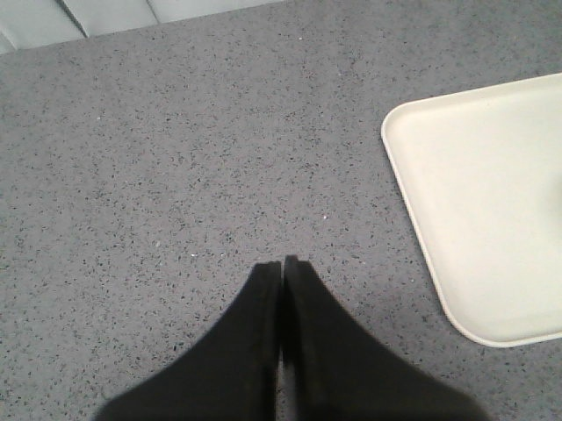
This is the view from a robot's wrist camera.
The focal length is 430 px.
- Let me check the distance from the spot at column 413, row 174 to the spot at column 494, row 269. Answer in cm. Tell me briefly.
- Close to 10.0 cm.
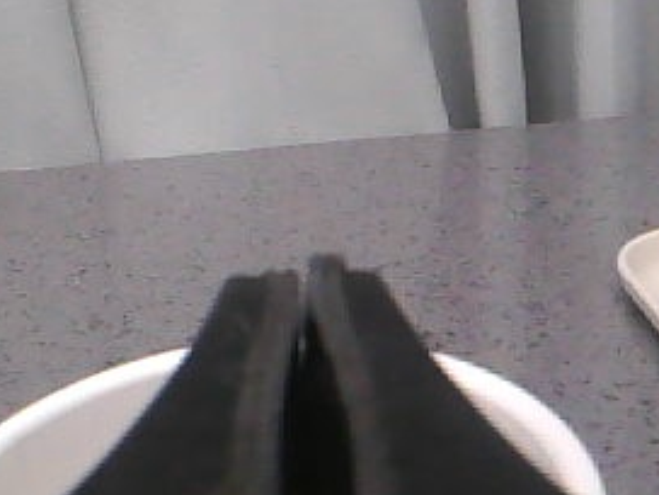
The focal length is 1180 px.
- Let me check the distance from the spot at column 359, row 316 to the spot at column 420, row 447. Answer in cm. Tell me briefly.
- Close to 2.6 cm.
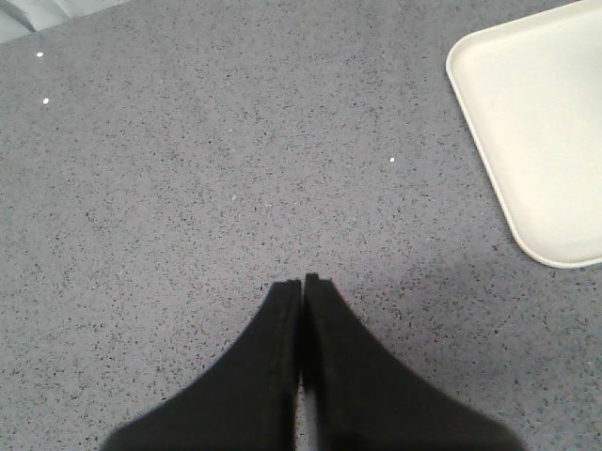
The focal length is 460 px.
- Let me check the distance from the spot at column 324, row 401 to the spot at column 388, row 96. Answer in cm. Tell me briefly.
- Close to 38.2 cm.
